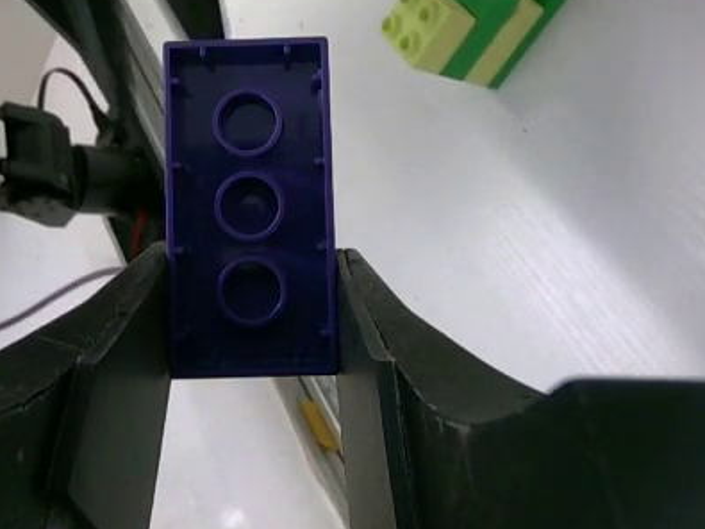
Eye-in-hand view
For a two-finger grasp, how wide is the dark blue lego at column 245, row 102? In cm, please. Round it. Approx. 3 cm
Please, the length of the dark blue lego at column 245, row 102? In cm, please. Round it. Approx. 6 cm
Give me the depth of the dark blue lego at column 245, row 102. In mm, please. Approx. 134 mm
